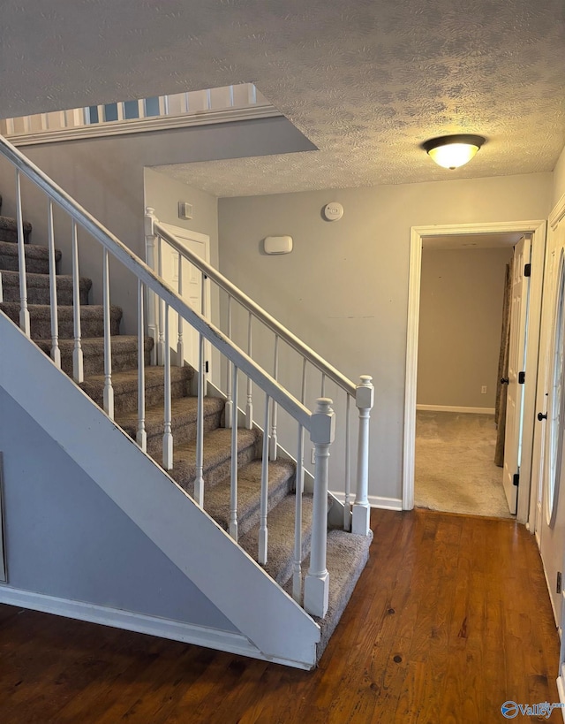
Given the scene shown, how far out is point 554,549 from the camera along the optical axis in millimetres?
2568

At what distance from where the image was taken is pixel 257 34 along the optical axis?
1598 mm

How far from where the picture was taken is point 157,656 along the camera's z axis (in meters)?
2.22

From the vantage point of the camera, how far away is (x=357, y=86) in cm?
198

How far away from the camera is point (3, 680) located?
81.7 inches

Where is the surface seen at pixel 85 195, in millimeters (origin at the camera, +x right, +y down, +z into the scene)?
(-1322, -1112, 3449)

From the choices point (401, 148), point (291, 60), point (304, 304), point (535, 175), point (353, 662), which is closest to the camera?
point (291, 60)

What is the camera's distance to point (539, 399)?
3293mm

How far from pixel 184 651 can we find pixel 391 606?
3.37 feet

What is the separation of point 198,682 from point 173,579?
43cm

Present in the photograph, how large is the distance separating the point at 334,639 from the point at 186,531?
2.80 ft

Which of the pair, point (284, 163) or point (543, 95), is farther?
point (284, 163)

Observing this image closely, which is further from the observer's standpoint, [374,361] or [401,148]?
[374,361]

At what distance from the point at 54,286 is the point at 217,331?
803 millimetres

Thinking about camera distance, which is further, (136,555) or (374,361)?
(374,361)

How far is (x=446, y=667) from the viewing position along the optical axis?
84.0 inches

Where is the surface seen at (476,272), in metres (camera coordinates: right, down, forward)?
(2.68, -1.23, 7.11)

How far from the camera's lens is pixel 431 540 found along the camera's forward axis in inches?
130

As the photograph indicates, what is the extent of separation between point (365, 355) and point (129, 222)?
1.89 metres

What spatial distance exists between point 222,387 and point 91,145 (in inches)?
78.9

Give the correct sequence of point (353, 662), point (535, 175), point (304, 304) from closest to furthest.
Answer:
point (353, 662) < point (535, 175) < point (304, 304)

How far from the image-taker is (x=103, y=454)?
2.18 meters

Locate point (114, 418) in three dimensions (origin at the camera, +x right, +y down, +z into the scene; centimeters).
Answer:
(-78, 26, 239)
